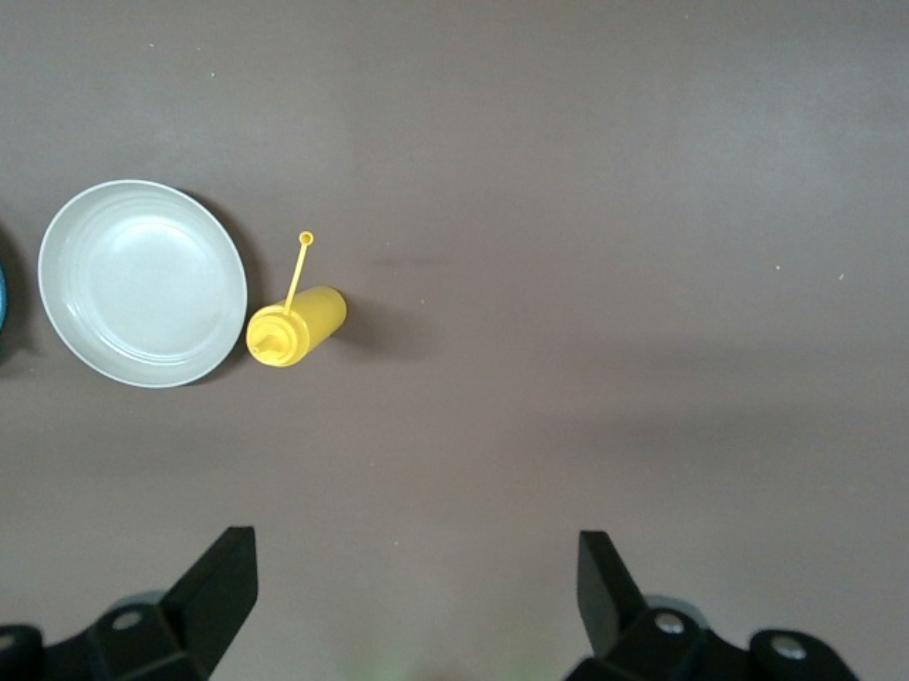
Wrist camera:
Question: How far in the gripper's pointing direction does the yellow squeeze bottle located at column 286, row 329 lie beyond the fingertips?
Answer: 24.2 cm.

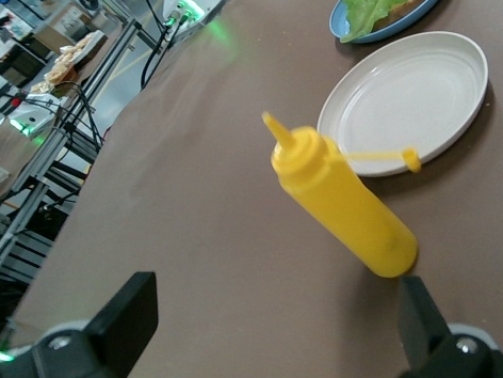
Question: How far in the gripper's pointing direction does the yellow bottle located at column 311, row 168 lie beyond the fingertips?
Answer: 9.7 cm.

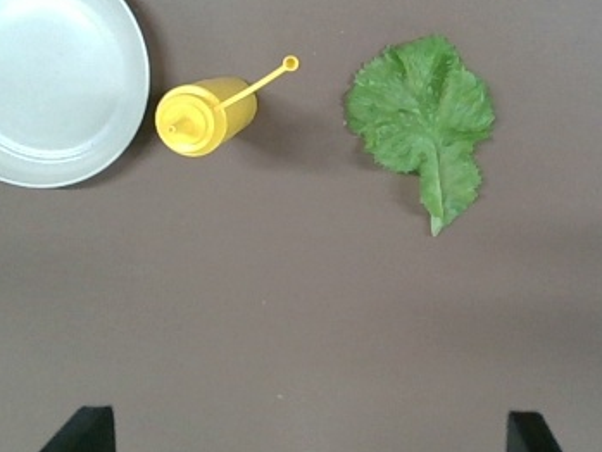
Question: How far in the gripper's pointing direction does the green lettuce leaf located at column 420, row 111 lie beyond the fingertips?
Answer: 41.6 cm.

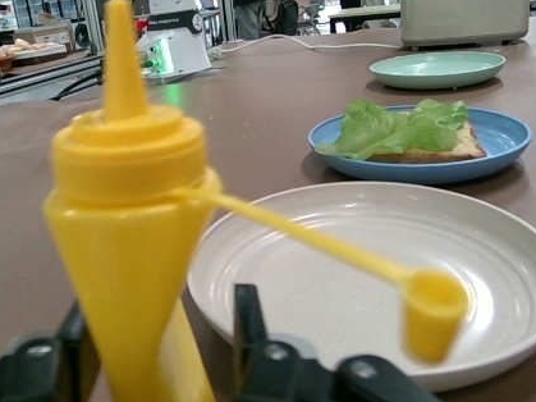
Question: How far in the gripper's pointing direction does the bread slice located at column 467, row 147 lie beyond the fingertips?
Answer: 26.6 cm.

